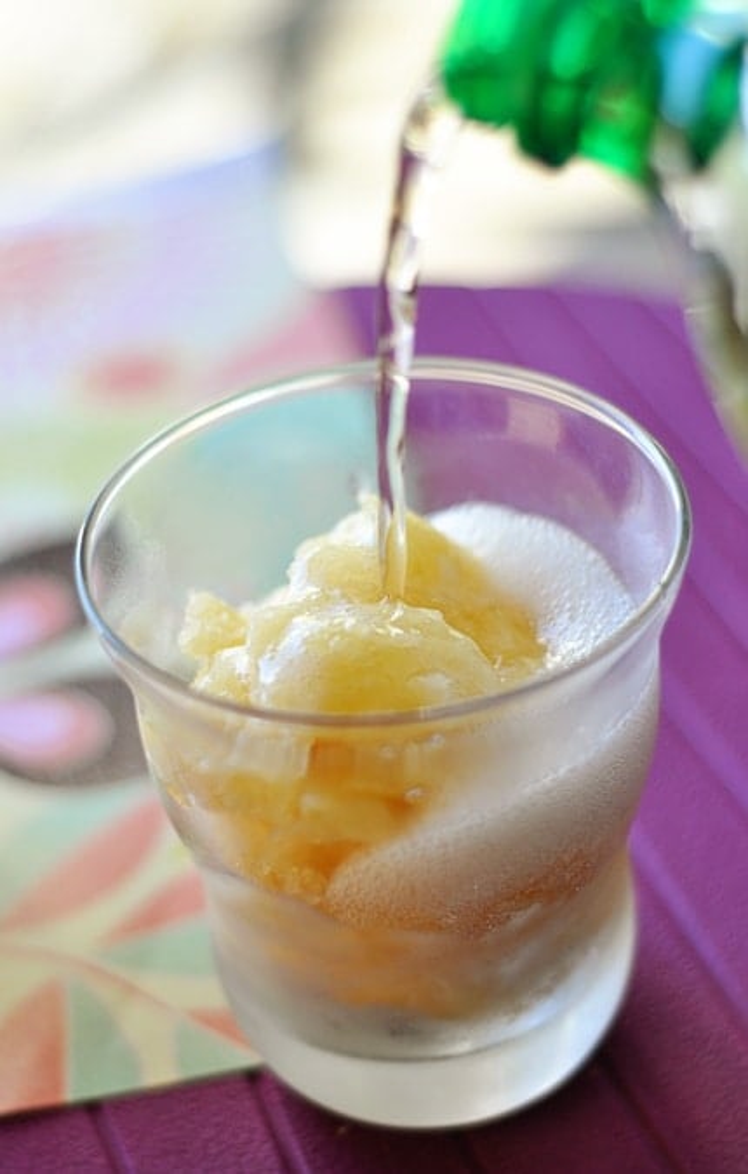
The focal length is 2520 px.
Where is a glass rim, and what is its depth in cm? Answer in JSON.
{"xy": [367, 373], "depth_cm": 37.2}
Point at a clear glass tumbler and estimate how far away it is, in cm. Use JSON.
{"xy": [423, 814], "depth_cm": 31.2}
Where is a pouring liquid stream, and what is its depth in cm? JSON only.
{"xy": [400, 315], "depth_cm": 38.7}
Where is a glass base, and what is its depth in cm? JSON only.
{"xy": [465, 1072], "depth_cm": 34.0}
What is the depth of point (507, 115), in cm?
41.4
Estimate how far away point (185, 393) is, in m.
0.498
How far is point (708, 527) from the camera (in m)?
0.437
